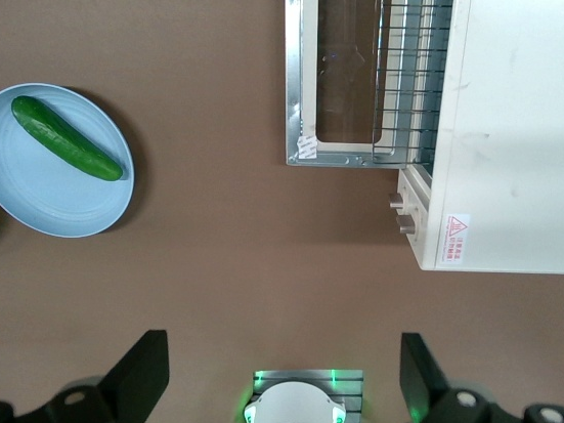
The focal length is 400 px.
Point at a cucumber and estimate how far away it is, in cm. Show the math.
Pixel: (63, 137)
Edge pixels: (54, 154), (74, 129)
Span in pixels = √((74 - 54)² + (154 - 129)²) = 32 px
Real span ≈ 4.2 cm
Depth = focal length · real span / span in pixels = 400 · 4.2 / 32 = 52.5 cm
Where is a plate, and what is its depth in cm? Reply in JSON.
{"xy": [25, 197], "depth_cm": 59.1}
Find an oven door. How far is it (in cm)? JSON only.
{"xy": [348, 54], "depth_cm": 52.8}
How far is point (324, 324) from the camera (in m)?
0.674
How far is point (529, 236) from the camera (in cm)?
38.3
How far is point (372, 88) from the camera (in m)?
0.544
